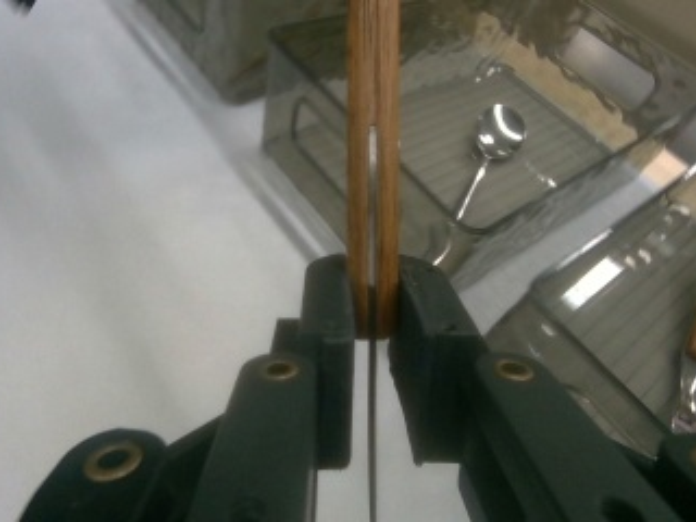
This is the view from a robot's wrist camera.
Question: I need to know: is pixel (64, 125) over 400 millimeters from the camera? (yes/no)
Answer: no

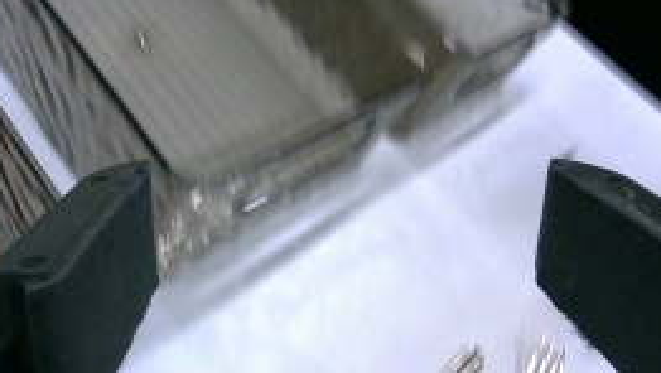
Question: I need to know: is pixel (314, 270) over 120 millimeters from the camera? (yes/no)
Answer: yes

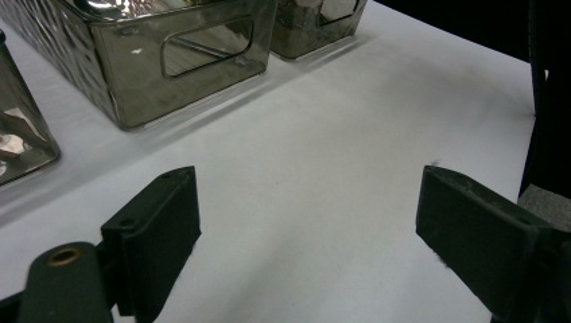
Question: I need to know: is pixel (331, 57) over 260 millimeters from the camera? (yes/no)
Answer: yes

